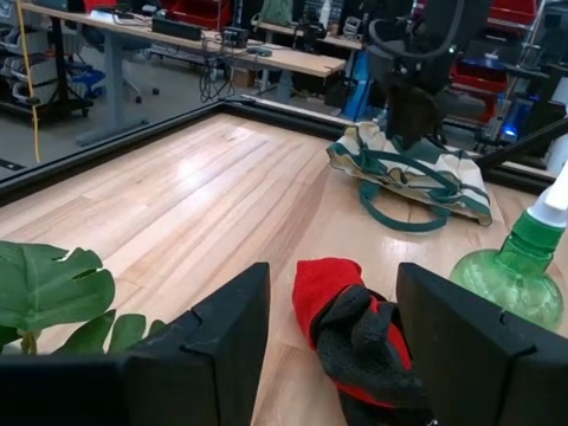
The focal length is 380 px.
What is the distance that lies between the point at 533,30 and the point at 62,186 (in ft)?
14.148

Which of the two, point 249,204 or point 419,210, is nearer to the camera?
point 249,204

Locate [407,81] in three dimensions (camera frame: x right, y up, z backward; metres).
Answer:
(0.139, 0.148, -0.423)

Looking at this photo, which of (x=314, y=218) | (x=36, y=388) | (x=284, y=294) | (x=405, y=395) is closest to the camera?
(x=36, y=388)

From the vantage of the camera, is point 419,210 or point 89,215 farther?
point 419,210

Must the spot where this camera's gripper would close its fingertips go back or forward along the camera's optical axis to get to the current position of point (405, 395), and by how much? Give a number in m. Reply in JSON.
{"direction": "forward", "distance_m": 0.086}

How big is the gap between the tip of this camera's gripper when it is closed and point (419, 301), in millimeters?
27

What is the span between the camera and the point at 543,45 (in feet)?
11.369

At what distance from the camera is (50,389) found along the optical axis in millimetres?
36

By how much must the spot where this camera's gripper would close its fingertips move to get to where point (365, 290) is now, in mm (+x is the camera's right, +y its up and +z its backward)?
(39, -32, -146)

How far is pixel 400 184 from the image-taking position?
500mm

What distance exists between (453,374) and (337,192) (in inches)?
18.47

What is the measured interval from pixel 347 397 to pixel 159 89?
14.355 feet

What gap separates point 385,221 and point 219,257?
21.7cm

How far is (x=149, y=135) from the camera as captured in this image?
23.02 inches

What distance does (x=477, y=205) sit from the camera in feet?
1.576

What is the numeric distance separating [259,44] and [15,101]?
187.8 centimetres

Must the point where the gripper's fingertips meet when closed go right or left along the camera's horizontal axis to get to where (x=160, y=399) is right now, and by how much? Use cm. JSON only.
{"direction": "left", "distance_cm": 2.9}

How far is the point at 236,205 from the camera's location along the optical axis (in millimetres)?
460

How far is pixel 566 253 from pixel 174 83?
15.078 feet

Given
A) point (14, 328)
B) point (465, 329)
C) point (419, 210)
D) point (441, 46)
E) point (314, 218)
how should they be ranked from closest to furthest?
point (465, 329) → point (14, 328) → point (441, 46) → point (314, 218) → point (419, 210)

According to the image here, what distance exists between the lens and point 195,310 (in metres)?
0.077

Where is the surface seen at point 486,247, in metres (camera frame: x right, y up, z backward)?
(0.253, -0.043, -0.464)

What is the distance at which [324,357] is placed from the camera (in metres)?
0.234

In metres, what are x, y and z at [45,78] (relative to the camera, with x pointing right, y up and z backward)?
(-1.730, 0.976, -2.849)

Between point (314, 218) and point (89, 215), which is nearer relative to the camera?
point (89, 215)

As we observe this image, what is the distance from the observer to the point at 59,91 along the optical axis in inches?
118.24
